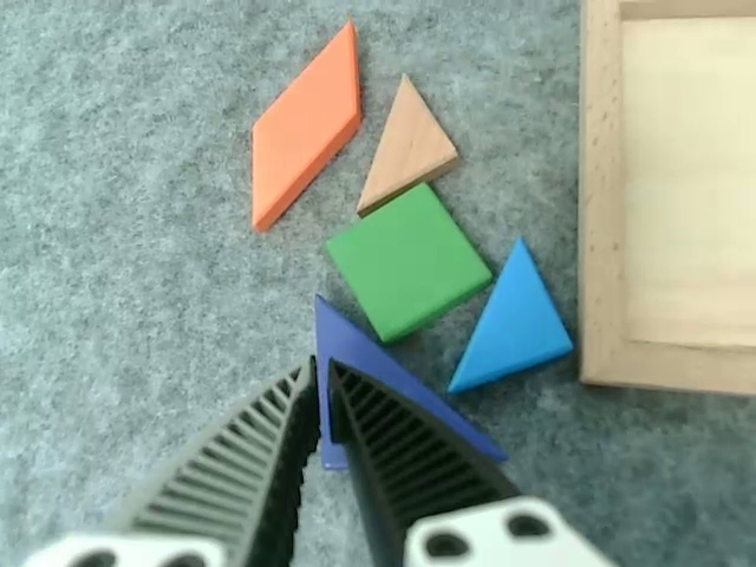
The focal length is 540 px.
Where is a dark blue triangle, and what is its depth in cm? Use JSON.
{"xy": [343, 337], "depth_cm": 13.8}
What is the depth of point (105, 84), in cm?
19.3
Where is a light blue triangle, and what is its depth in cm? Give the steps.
Location: (510, 325)
Opposite edges: (482, 314), (566, 353)
Apparent size = √((566 − 482)² + (353 − 314)²) = 93 px
Actual size ≈ 2.2 cm
Distance = focal length × actual size ÷ apparent size = 540 × 2.2 ÷ 93 = 12.8 cm
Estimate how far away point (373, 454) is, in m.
0.092
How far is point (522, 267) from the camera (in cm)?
14.0
